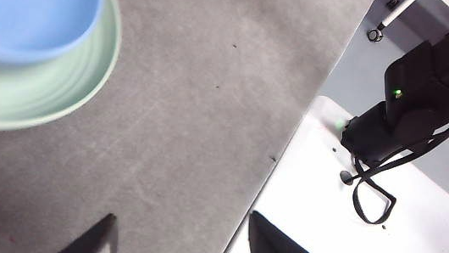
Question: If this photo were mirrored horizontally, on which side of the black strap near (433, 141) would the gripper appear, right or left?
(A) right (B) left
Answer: A

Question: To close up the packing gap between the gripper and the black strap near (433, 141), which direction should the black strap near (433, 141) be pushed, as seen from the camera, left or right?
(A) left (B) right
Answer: A

